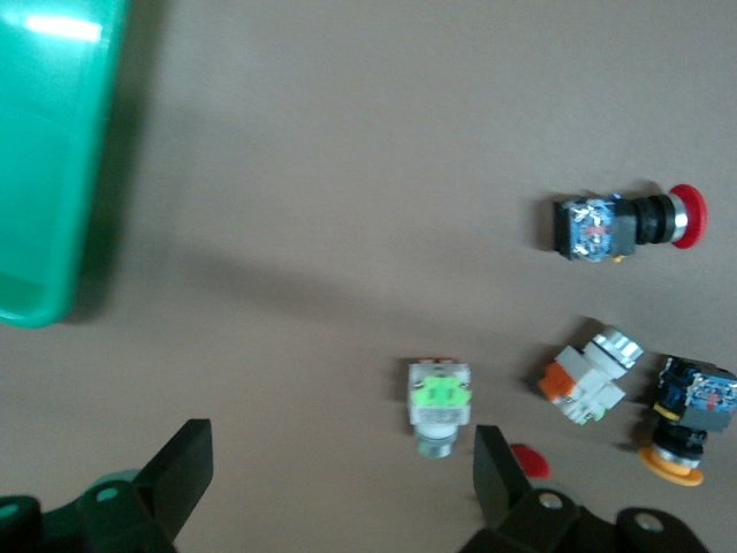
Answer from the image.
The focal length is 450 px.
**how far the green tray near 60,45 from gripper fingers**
Roughly 273 mm.

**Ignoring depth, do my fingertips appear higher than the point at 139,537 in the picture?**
Yes.

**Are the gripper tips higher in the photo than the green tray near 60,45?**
No.

